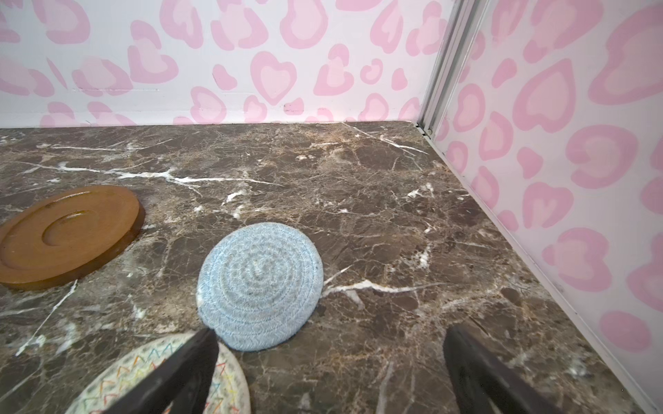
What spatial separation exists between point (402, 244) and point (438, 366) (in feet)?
0.331

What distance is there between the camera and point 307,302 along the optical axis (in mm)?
186

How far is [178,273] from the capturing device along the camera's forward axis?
0.665 feet

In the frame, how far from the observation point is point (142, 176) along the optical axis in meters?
0.284

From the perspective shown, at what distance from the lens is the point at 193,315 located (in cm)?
17.9

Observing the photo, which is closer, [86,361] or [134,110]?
[86,361]

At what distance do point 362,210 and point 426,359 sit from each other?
0.144 metres

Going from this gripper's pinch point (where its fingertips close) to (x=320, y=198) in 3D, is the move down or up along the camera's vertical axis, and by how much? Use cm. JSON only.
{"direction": "up", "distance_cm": 5.9}

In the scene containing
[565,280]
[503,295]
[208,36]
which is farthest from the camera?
[208,36]

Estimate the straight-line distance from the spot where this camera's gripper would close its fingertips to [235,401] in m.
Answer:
0.096

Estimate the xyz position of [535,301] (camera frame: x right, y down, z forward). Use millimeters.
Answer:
(183, 79, 207)

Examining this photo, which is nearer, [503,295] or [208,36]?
[503,295]

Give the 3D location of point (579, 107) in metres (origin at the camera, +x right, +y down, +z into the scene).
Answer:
(0.264, -0.098, 0.246)

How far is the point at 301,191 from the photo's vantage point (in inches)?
11.13

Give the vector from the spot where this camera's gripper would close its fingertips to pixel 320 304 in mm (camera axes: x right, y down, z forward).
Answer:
(-6, 25, 98)

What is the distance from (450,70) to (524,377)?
410 mm

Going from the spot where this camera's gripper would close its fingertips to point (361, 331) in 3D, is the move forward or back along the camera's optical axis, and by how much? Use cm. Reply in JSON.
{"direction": "forward", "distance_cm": 8.6}

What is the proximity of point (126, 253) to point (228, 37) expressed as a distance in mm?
304

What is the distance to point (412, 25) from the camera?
37.0cm

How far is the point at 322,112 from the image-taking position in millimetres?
437

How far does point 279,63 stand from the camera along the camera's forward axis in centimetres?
37.3

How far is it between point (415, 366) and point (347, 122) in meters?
0.346

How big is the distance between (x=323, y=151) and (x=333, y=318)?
22.5 centimetres

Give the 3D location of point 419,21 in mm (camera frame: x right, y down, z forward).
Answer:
(141, -274, 367)

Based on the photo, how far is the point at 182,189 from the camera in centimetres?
27.2

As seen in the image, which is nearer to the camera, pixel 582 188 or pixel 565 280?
pixel 582 188

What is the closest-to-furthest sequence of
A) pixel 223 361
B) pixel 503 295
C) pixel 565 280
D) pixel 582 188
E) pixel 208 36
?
pixel 223 361 < pixel 503 295 < pixel 582 188 < pixel 565 280 < pixel 208 36
